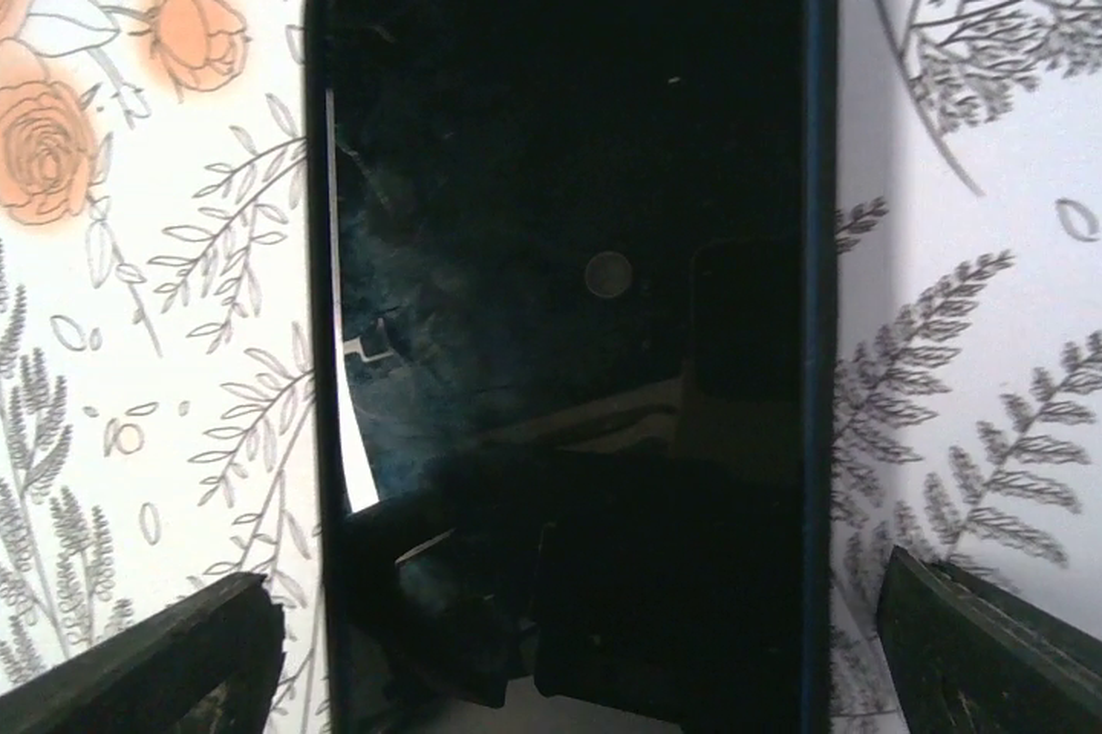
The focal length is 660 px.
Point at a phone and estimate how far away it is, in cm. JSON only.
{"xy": [570, 152], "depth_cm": 10.0}
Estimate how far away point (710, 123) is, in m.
0.10
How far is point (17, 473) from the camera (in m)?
0.13
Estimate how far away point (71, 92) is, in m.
0.12
